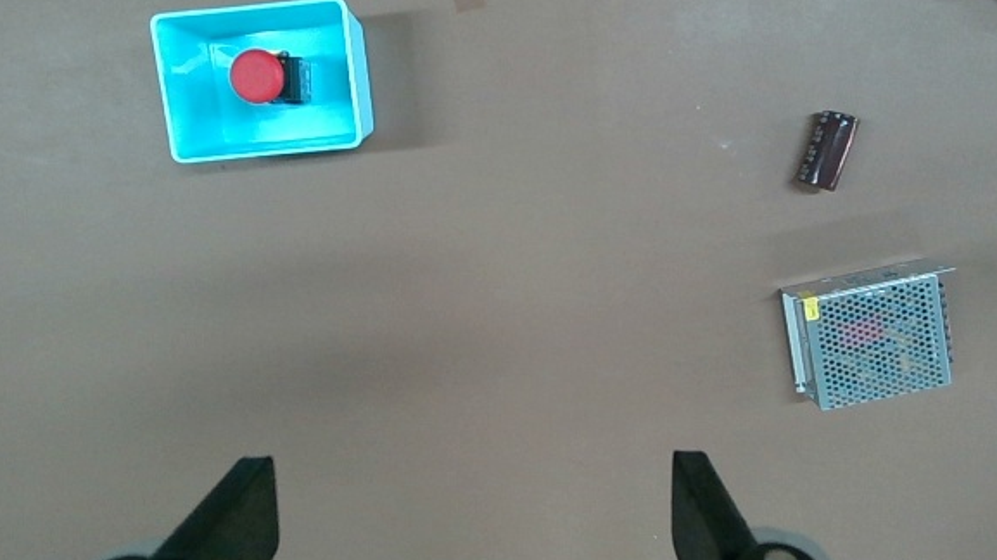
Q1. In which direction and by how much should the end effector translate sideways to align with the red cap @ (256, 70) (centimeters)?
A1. 17.8 to the left

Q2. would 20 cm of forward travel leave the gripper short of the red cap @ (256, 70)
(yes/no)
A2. yes

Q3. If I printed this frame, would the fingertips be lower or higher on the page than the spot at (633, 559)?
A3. higher

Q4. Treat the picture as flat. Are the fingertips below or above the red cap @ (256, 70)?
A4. below

